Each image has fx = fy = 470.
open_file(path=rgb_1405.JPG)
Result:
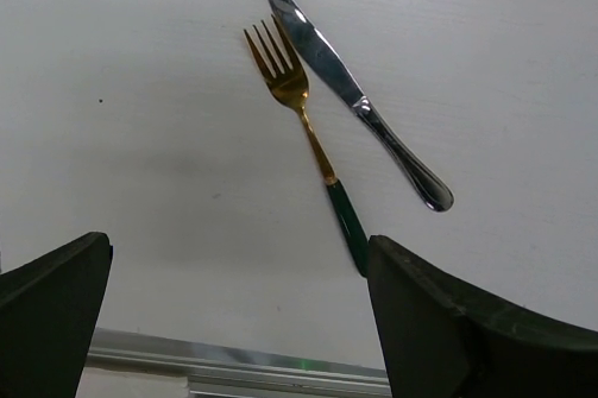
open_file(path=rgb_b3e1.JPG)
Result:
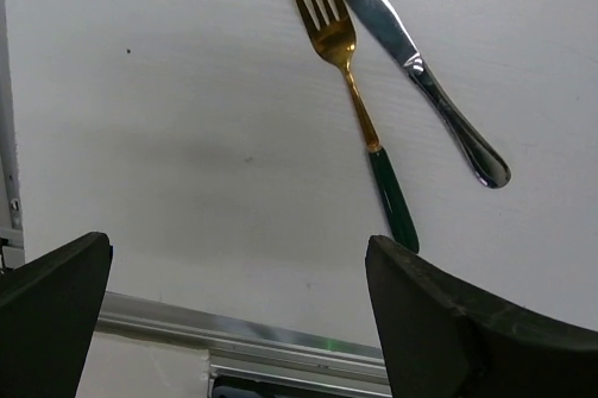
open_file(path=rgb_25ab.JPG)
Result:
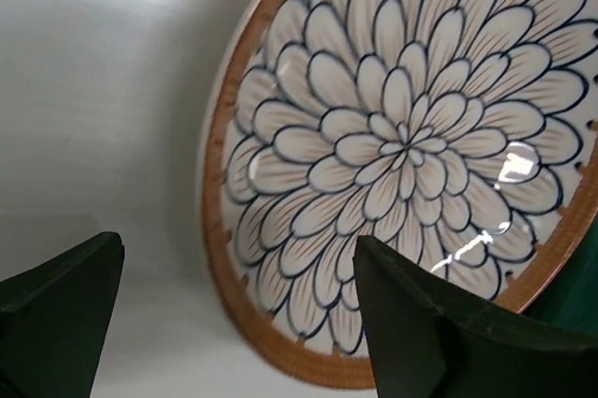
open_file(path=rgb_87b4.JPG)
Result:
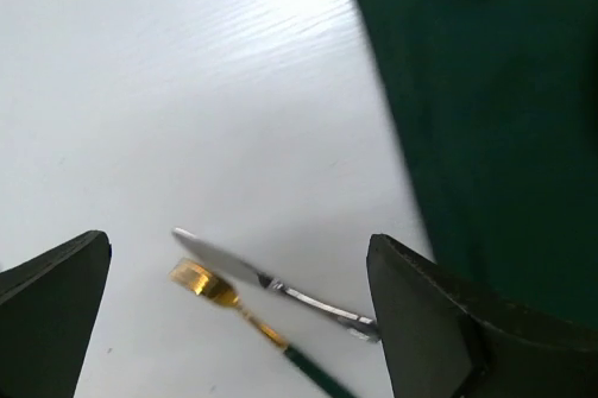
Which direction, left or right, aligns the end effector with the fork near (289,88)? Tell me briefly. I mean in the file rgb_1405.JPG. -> To center on the fork near (289,88), the arm must translate right.
